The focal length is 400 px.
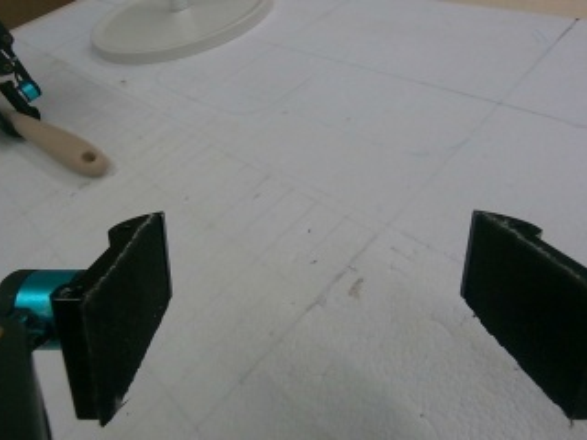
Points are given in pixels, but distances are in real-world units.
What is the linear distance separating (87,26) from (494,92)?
19.03 inches

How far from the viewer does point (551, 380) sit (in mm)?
78

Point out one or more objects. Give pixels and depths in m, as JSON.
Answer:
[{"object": "handle", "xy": [72, 151], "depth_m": 0.271}]

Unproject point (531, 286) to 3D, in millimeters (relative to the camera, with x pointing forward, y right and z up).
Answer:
(81, 47, -13)

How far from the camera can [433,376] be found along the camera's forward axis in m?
0.151

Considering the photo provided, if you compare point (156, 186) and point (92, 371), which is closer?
point (92, 371)

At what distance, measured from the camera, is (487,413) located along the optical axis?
0.458 feet

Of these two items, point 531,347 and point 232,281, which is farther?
point 232,281

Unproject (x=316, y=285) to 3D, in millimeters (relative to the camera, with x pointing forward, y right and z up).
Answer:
(185, 10, -30)

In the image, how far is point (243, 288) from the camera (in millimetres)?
190

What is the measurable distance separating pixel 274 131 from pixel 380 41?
14.0cm

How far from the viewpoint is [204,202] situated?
9.26 inches

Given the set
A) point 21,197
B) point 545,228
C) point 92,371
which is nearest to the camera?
point 92,371

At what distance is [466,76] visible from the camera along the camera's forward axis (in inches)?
11.15

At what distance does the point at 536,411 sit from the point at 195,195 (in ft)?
0.632

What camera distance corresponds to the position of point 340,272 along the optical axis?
188 mm

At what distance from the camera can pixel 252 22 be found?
39.8 centimetres
